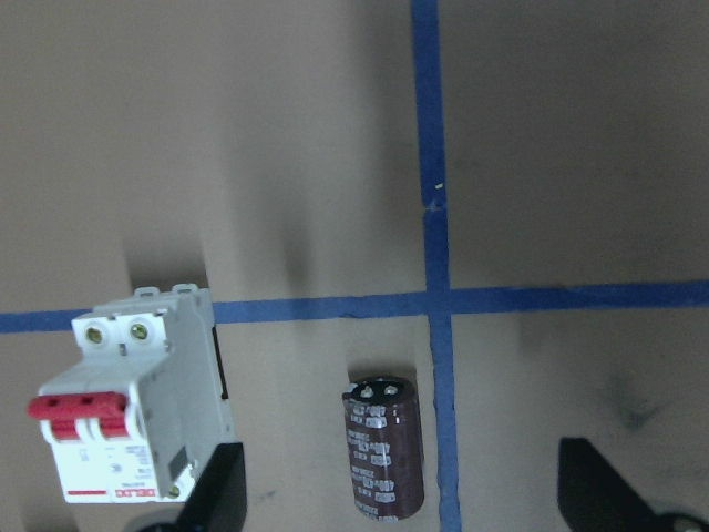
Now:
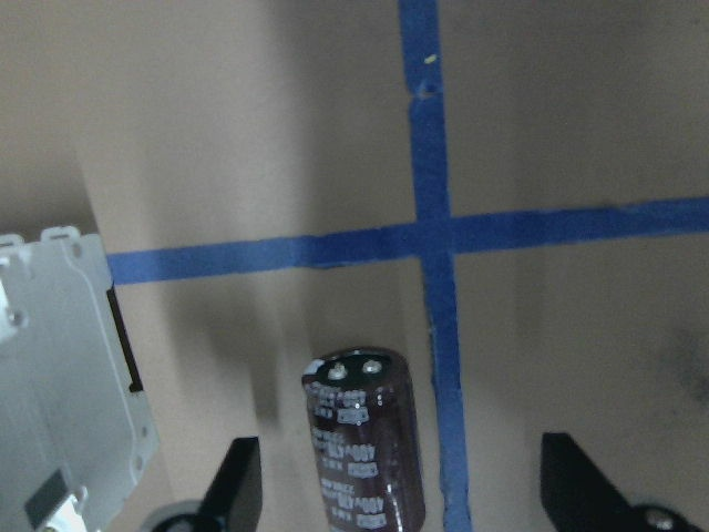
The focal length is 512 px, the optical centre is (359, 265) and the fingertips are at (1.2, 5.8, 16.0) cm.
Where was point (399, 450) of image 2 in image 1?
[406, 449]
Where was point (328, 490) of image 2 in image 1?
[356, 474]
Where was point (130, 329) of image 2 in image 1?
[223, 355]
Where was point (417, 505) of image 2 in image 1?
[418, 494]
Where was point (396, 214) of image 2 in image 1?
[412, 285]
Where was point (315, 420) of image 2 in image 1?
[350, 424]
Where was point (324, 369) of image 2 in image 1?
[357, 390]
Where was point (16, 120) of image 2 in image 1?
[160, 211]
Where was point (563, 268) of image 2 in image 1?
[529, 328]
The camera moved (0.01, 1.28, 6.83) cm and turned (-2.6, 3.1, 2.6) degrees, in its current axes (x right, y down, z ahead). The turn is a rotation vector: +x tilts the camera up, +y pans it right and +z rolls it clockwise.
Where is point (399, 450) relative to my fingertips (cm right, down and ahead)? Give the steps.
Match in image 1: (406, 449)
Lens distortion: small
With the camera's turn undone = (406, 449) rotated by (2.6, -3.1, -2.6) degrees = (385, 421)
Parallax in y = 421 − 450 = -29 px
Pixels from centre = 421 − 265 = 156 px
Depth = (focal length × move down − pixels from centre × move ahead) ÷ parallax = (512 × 1.28 − 156 × 6.83) ÷ (-29) = (655.36 − 1065.48) ÷ (-29) = -410.12 ÷ (-29) = 14.1 cm
Right of the camera = (x − centre x) × depth ÷ focal length = (399 − 359) × 14.1 ÷ 512 = 1.1 cm
Down from the camera = (y − centre y) × depth ÷ focal length = (450 − 265) × 14.1 ÷ 512 = 5.1 cm
Offset = (right, down, depth) − fingertips = (1.1, 5.1, 14.1) − (1.2, 5.8, 16.0) = (-0.1, -0.7, -1.9) cm
If I closed now, would that point be between the fingertips? yes
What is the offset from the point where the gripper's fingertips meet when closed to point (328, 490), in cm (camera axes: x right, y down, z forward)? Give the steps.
Match in image 1: (356, 474)
Lens distortion: small
With the camera's turn undone = (356, 474) rotated by (2.6, -3.1, -2.6) degrees = (337, 448)
Parallax in y = 448 − 490 = -42 px
Pixels from centre = 448 − 265 = 183 px
Depth = (focal length × move down − pixels from centre × move ahead) ÷ parallax = (512 × 1.28 − 183 × 6.83) ÷ (-42) = (655.36 − 1249.89) ÷ (-42) = -594.53 ÷ (-42) = 14.2 cm
Right of the camera = (x − centre x) × depth ÷ focal length = (328 − 359) × 14.2 ÷ 512 = -0.9 cm
Down from the camera = (y − centre y) × depth ÷ focal length = (490 − 265) × 14.2 ÷ 512 = 6.2 cm
Offset = (right, down, depth) − fingertips = (-0.9, 6.2, 14.2) − (1.2, 5.8, 16.0) = (-2.1, 0.4, -1.8) cm
If I closed now, would that point be between the fingertips? maybe
